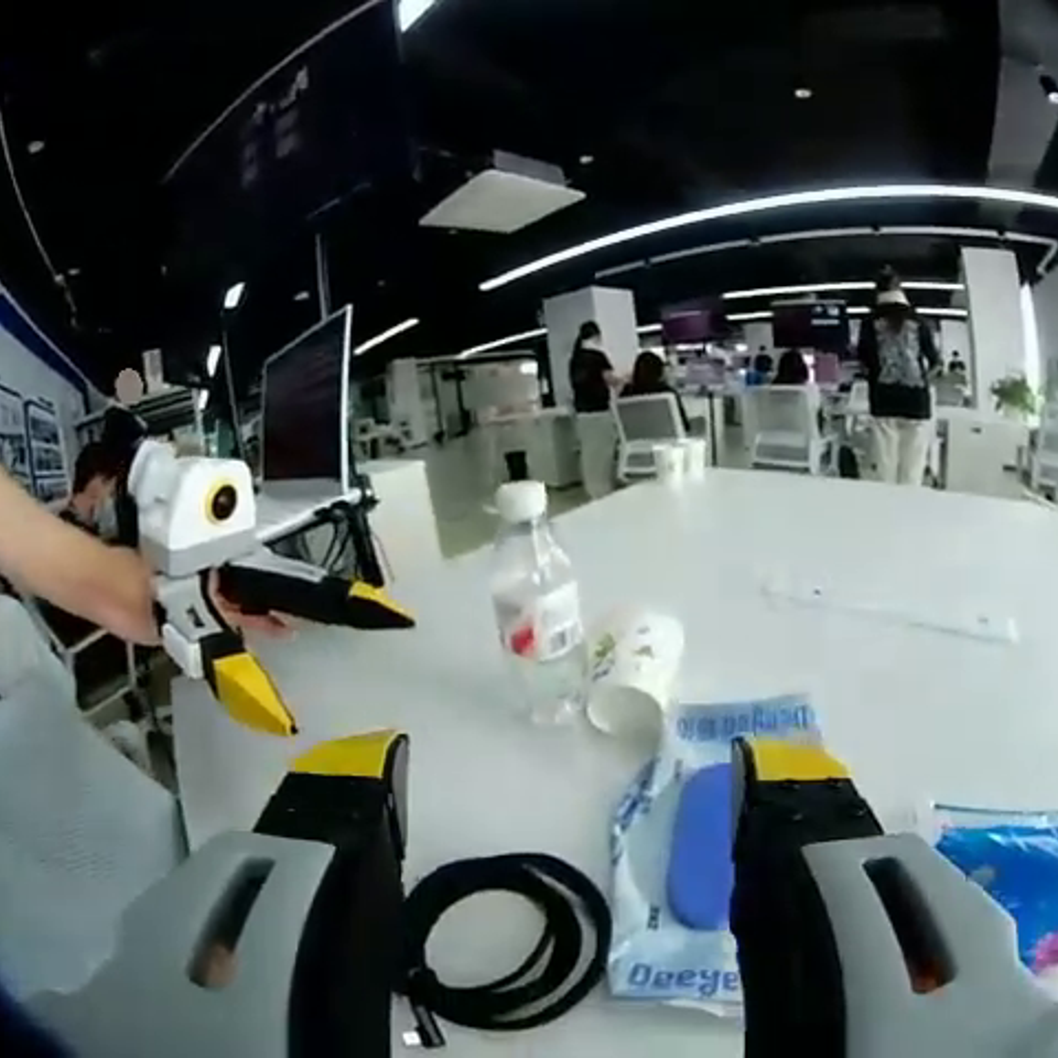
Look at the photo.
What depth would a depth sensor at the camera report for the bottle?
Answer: approximately 29 cm
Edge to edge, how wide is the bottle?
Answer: approximately 6 cm
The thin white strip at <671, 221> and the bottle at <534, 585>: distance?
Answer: approximately 458 cm
